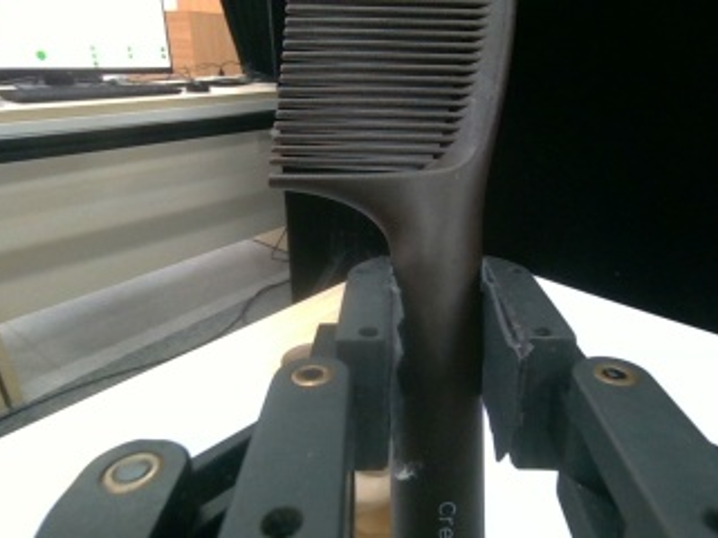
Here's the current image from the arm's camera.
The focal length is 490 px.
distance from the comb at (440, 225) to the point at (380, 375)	27 mm.
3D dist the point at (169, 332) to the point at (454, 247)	1690 mm.
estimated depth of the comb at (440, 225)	82 mm.
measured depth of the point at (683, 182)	605 mm.
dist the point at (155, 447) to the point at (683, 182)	716 mm.
